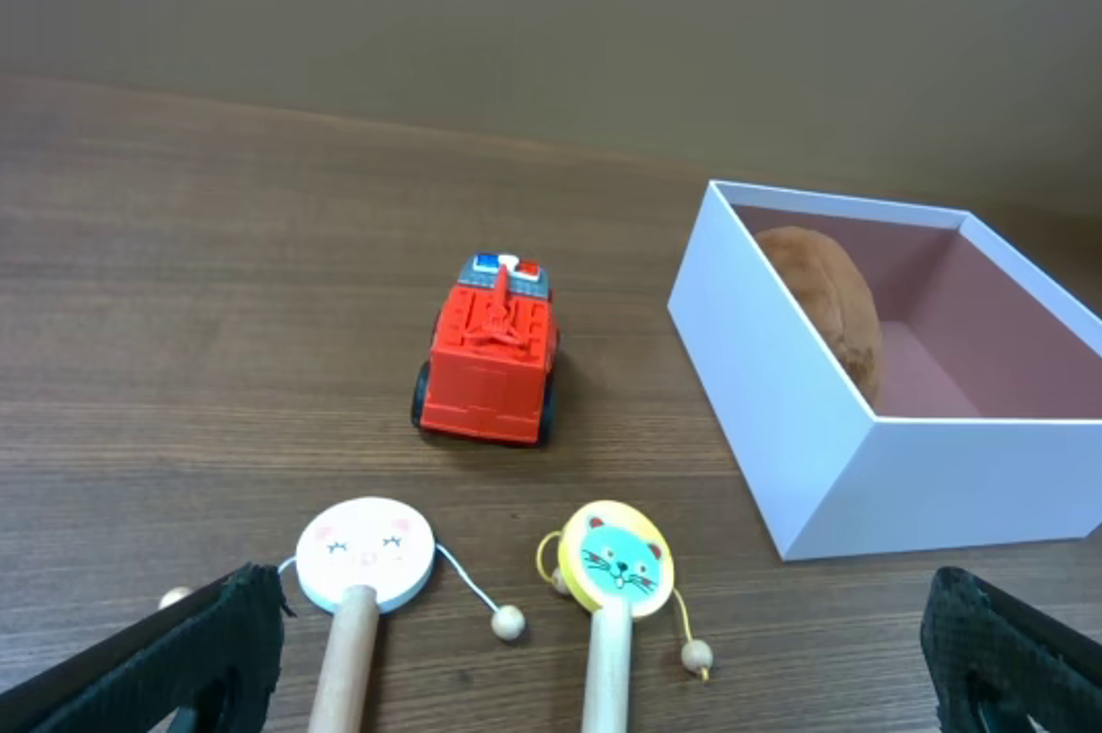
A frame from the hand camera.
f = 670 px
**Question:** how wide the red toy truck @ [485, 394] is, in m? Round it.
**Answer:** 0.05 m.

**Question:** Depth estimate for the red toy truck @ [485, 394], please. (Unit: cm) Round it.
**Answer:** 28 cm.

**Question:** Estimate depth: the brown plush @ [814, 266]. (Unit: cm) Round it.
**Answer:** 35 cm.

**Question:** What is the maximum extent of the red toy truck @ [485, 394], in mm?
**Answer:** 82 mm.

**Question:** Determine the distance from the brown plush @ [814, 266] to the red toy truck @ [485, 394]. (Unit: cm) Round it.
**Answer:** 18 cm.

